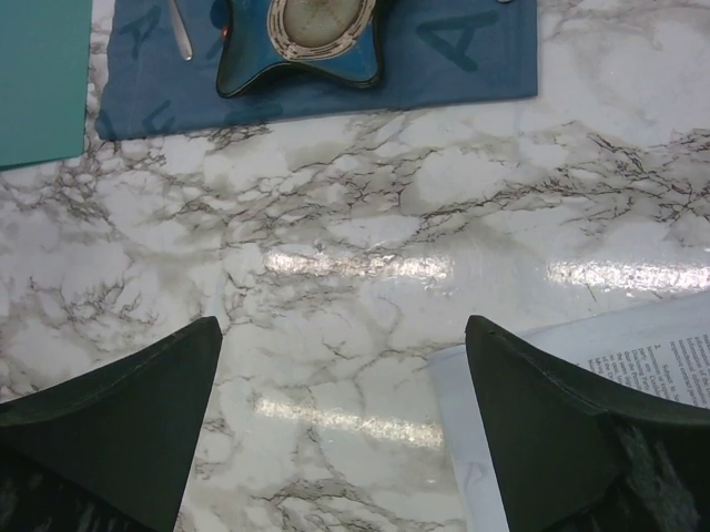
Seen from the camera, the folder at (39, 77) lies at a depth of 51.4 centimeters.
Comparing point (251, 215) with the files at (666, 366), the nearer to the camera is the files at (666, 366).
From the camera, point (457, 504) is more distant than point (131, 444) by 21.0 centimeters.
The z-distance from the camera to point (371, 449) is 32.8 centimeters.
